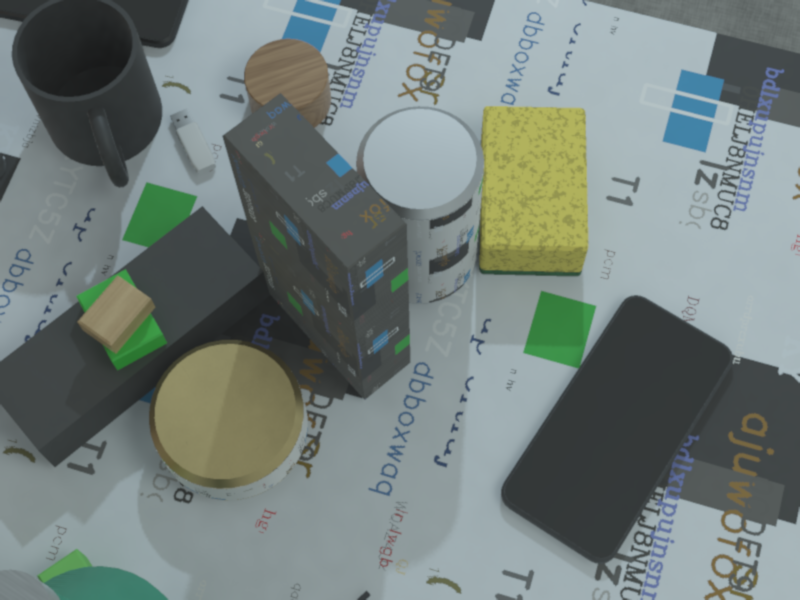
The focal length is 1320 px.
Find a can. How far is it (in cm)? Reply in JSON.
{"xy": [428, 193], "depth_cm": 67.0}
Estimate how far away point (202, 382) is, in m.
0.726
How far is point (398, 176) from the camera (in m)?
0.674
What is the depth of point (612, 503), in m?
0.724
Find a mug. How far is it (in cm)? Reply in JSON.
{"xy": [84, 65], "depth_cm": 83.4}
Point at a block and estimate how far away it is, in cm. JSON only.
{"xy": [116, 314], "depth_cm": 70.9}
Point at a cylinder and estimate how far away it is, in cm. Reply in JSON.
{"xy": [290, 78], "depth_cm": 80.2}
